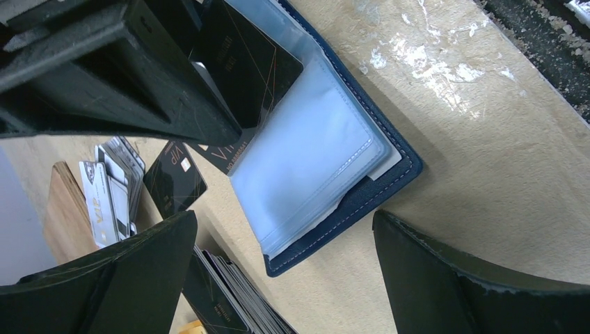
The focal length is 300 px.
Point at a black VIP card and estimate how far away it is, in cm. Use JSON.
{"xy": [254, 71], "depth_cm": 15.0}
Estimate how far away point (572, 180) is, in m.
0.105
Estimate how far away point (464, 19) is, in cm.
11.2
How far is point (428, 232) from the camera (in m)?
0.139
